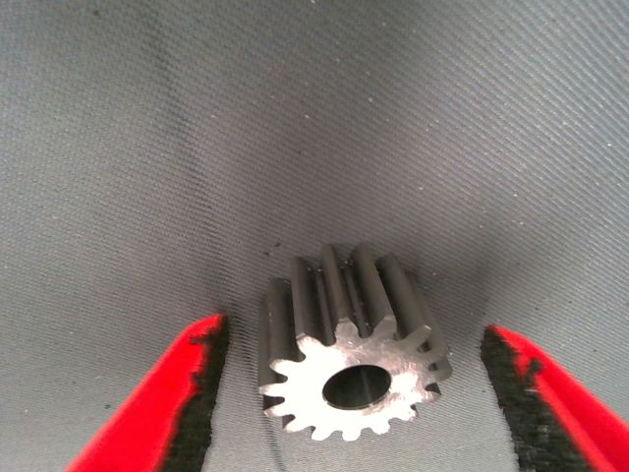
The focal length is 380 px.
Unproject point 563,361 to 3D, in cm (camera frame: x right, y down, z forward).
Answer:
(8.1, 4.0, 12.6)

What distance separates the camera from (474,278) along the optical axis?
0.10 meters

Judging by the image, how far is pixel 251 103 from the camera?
0.227ft

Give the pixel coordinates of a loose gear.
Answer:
(350,370)

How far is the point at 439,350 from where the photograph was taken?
7.6cm

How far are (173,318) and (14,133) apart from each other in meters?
0.05

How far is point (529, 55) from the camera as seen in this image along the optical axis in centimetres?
7.0

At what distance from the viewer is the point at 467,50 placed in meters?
0.07

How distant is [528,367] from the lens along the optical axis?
7.6cm

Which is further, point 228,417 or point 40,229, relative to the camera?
point 228,417

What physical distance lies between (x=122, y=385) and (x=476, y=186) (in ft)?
0.35

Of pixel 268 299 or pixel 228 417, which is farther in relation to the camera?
pixel 228 417

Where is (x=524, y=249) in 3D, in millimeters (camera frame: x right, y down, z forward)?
(52, 2, 96)

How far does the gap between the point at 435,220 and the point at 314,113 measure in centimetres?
3.8

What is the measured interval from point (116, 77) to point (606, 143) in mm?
99

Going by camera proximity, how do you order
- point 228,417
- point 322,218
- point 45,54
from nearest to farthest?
point 45,54 < point 322,218 < point 228,417

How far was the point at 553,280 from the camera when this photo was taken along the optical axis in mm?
104

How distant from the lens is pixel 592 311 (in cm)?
11.4
